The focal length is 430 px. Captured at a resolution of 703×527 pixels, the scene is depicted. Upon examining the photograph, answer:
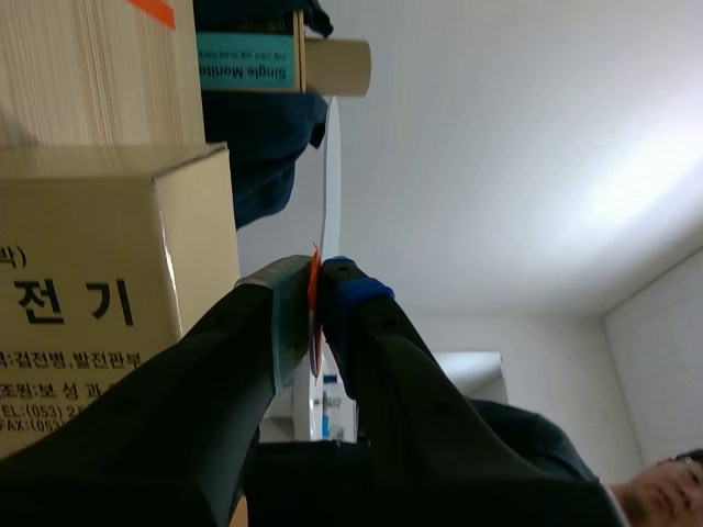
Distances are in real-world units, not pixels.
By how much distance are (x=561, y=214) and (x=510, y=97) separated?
0.625m

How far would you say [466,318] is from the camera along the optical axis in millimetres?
2498

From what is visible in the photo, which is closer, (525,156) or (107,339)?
(107,339)

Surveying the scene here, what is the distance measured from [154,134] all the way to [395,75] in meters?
0.834

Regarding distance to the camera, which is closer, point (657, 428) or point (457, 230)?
point (457, 230)

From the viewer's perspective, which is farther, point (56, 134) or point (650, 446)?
point (650, 446)

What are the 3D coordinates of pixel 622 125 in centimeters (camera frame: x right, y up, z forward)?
(73.9, 38.0, 119.1)

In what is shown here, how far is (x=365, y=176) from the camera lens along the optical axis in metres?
1.427

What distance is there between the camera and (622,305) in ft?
7.270

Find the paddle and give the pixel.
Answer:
[331,176]

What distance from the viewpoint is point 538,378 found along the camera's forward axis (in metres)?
2.360

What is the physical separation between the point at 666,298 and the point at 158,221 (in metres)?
2.284

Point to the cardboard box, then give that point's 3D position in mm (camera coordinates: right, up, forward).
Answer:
[99, 298], at (-102, -15, 167)

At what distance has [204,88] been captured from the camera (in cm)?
54.8

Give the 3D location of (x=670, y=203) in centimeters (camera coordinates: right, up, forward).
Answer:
(109.0, 20.0, 148.1)

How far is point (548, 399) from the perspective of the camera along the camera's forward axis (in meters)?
2.320

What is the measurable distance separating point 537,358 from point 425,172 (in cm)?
151.4

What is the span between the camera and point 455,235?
67.97 inches

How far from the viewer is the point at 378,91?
112.6 cm
